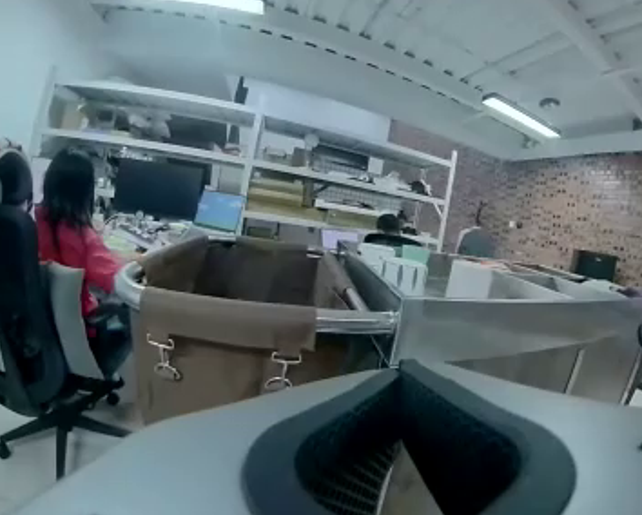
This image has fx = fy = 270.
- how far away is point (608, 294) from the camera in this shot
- 0.39 m
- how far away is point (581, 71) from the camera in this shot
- 1.43 m
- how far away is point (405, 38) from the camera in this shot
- 2.01 m
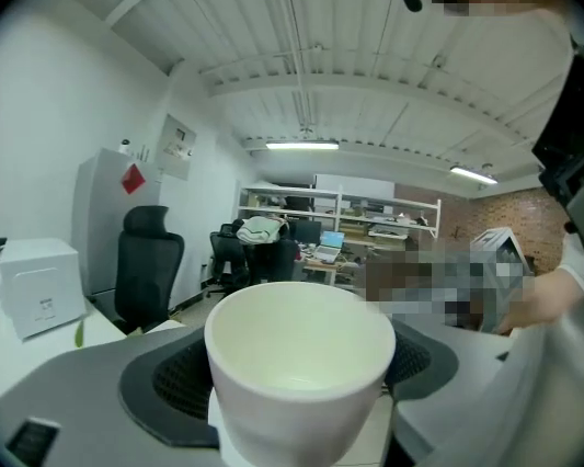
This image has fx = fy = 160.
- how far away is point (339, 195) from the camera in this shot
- 2.79 m
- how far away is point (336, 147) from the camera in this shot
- 2.33 m
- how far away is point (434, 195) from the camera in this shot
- 4.15 m
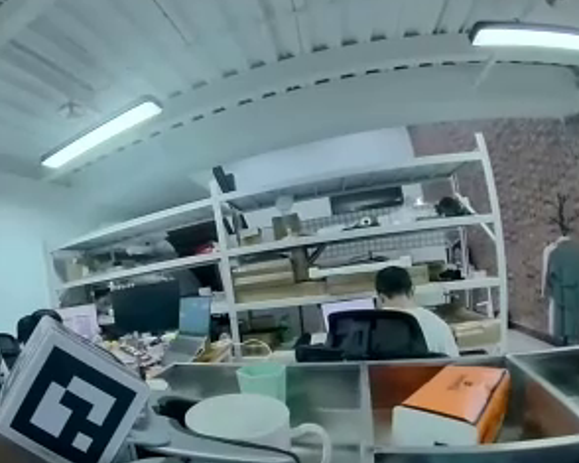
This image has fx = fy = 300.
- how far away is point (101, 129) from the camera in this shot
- 1.88 m
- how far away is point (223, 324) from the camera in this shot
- 2.35 m
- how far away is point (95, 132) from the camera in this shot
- 1.90 m
